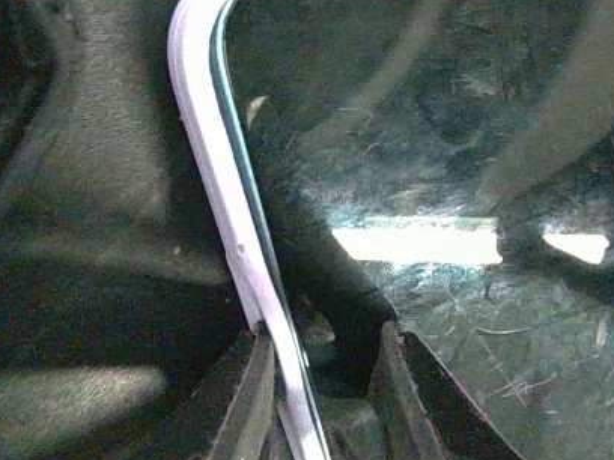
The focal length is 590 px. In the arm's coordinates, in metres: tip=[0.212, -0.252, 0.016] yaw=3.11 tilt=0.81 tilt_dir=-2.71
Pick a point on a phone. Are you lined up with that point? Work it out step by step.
Phone: pixel (417, 83)
Going straight down, the gripper lands at: (327, 364)
Offset right in the image ≈ 0.007 m
Offset up in the image ≈ 0.045 m
Image right, in the arm's axes = (cos(yaw), sin(yaw)) = (cos(3.11), sin(3.11)) = (-1.000, 0.032)
Image up, in the arm's axes = (-sin(yaw), cos(yaw)) = (-0.032, -1.000)
Move = offset right * image right + offset up * image up = 0.007 * (-1.000, 0.032) + 0.045 * (-0.032, -1.000) = (-0.008, -0.045) m
Target = tip + move = (0.212, -0.252) + (-0.008, -0.045) = (0.204, -0.297) m
Distance to move = sqrt((-0.008)^2 + (-0.045)^2) = 0.046 m
Lined up (within 0.02 m)? 0.046 >= 0.02, so no
